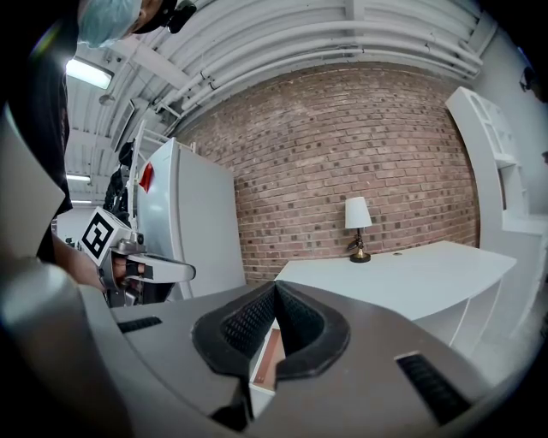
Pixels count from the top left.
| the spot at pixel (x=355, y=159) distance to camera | 79.4 cm |
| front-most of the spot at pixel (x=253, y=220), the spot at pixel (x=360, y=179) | the spot at pixel (x=360, y=179) |
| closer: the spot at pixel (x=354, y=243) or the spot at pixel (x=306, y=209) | the spot at pixel (x=354, y=243) |
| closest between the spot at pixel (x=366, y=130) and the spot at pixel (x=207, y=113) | the spot at pixel (x=366, y=130) |
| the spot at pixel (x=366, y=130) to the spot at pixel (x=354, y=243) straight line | 84.4 cm |
